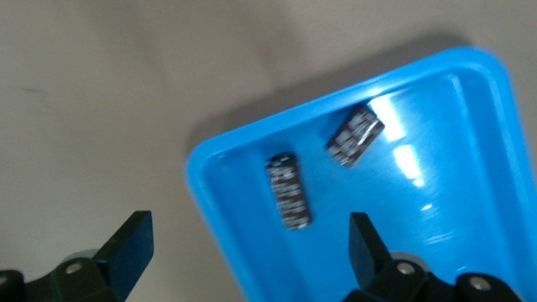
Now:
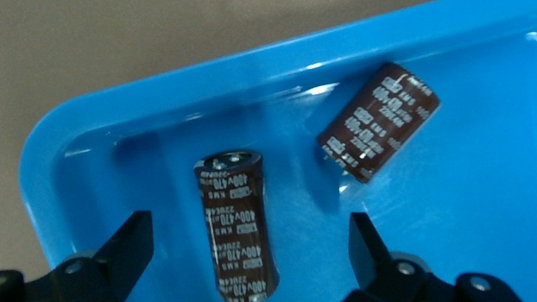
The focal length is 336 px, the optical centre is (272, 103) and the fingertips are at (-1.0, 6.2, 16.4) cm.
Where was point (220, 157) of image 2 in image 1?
[277, 158]
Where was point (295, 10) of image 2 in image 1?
[309, 77]
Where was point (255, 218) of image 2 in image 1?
[298, 187]
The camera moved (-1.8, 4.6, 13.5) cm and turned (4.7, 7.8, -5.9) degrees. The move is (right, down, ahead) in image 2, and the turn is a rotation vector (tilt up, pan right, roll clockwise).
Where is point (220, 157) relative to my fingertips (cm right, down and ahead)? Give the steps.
Same point in image 1: (277, 158)
Lens distortion: small
With the camera's turn undone = (277, 158) rotated by (-4.7, -7.8, 5.9) degrees = (224, 185)
Shift in y = 185 - 157 = 28 px
Pixels from centre = 185 - 103 = 82 px
Depth = (focal length · move down - pixels from centre · move ahead) / shift = (336 · 4.6 - 82 · 13.5) / 28 = (1545.6 - 1107) / 28 = 438.6 / 28 = 15.7 cm
Right of the camera = (x - centre x) · depth / focal length = (220 - 272) · 15.7 / 336 = -2.4 cm
Down from the camera = (y - centre y) · depth / focal length = (157 - 103) · 15.7 / 336 = 2.5 cm
Offset = (right, down, depth) - fingertips = (-2.4, 2.5, 15.7) - (-1.0, 6.2, 16.4) = (-1.4, -3.7, -0.7) cm
Between the fingers? no
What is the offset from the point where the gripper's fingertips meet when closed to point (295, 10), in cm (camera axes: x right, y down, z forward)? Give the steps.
Same point in image 1: (309, 77)
Lens distortion: small
With the camera's turn undone = (309, 77) rotated by (-4.7, -7.8, 5.9) degrees = (264, 106)
Shift in y = 106 - 10 = 96 px
Pixels from centre = 106 - 103 = 3 px
Depth = (focal length · move down - pixels from centre · move ahead) / shift = (336 · 4.6 - 3 · 13.5) / 96 = (1545.6 - 40.5) / 96 = 1505.1 / 96 = 15.7 cm
Right of the camera = (x - centre x) · depth / focal length = (295 - 272) · 15.7 / 336 = 1.1 cm
Down from the camera = (y - centre y) · depth / focal length = (10 - 103) · 15.7 / 336 = -4.3 cm
Offset = (right, down, depth) - fingertips = (1.1, -4.3, 15.7) - (-1.0, 6.2, 16.4) = (2.1, -10.5, -0.7) cm
Between the fingers? no
